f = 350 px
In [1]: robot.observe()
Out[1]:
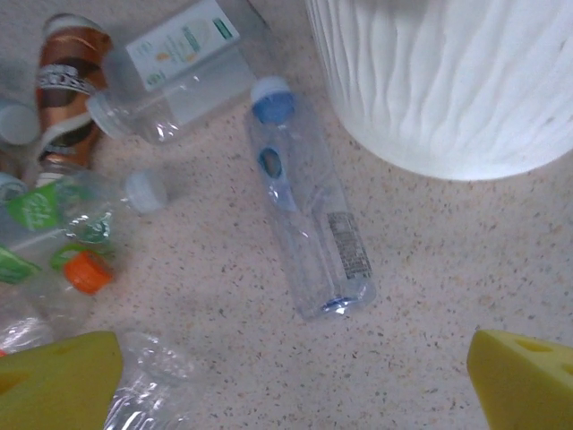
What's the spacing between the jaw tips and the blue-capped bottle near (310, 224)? 177 mm
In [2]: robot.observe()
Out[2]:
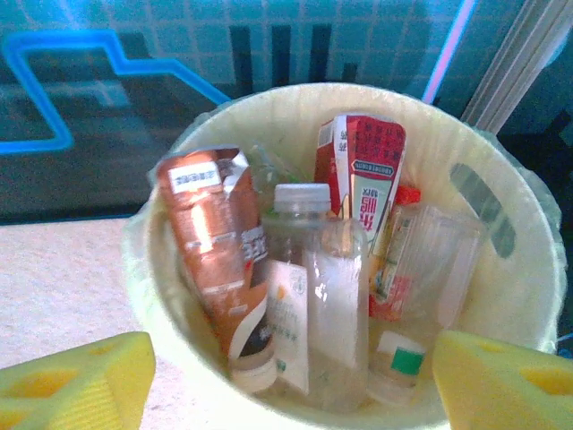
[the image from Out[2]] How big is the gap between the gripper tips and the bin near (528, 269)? 199 mm
